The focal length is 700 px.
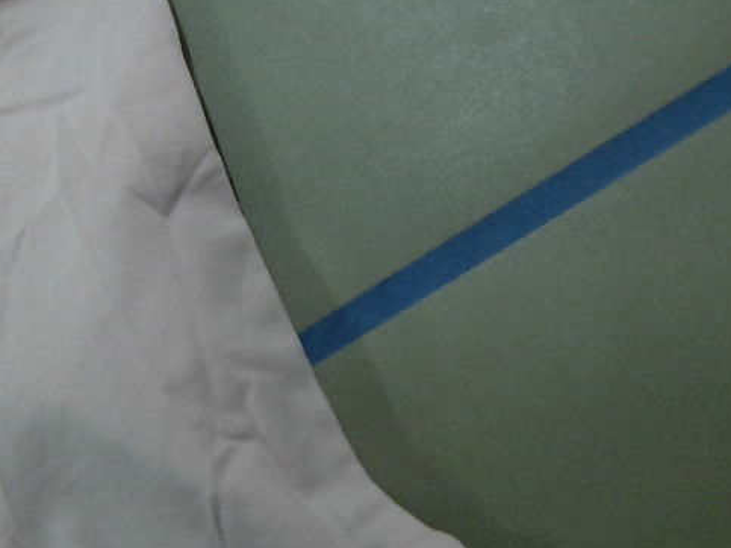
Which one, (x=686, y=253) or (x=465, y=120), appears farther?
(x=465, y=120)

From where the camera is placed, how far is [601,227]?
17.3 cm

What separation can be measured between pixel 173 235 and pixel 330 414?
0.068m

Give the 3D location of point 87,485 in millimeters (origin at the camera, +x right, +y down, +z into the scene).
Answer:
(-73, 55, 189)

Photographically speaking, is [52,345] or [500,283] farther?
[52,345]

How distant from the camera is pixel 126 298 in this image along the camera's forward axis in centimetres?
19.7

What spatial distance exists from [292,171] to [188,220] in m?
0.033

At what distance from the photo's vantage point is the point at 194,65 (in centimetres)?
21.7

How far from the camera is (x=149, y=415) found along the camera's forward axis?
18.5 centimetres

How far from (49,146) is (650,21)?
178mm

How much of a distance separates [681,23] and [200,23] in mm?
140

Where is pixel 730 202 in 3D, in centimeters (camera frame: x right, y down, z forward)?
(8.9, -1.8, 16.6)

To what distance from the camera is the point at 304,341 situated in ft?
0.620

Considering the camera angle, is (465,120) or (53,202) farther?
(53,202)

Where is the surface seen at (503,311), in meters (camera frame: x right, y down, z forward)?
(0.035, 0.009, 0.176)

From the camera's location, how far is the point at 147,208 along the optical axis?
206mm

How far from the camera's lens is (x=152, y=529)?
0.599ft

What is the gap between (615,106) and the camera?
0.178 meters

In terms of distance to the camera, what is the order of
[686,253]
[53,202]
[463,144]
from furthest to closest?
1. [53,202]
2. [463,144]
3. [686,253]

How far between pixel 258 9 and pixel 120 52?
4.5 centimetres

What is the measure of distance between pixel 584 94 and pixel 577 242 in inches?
1.58

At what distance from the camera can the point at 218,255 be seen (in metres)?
0.198

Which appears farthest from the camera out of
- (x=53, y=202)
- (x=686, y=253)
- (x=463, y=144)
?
(x=53, y=202)
